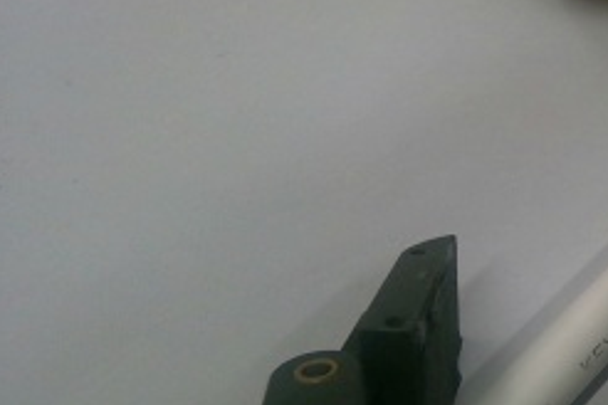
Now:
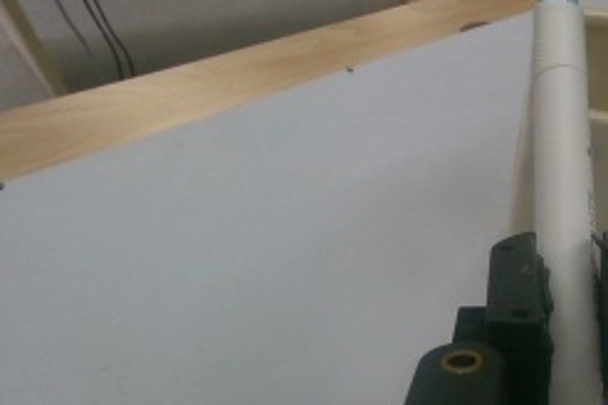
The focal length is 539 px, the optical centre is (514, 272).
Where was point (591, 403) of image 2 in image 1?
moved
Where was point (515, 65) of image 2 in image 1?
out of view
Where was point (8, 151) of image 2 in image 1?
out of view
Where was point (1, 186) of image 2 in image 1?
out of view
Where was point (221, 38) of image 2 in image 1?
out of view
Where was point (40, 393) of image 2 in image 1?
out of view
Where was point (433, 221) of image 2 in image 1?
out of view
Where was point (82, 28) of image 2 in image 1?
out of view
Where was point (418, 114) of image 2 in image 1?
out of view
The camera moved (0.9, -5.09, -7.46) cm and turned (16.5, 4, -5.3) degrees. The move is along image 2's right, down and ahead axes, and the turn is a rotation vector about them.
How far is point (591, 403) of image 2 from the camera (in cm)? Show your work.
Same point in image 1: it moved, so can't triangulate
Depth ≈ 9.1 cm
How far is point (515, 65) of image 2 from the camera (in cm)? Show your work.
Same point in image 1: out of view, so can't triangulate
Depth ≈ 41.0 cm
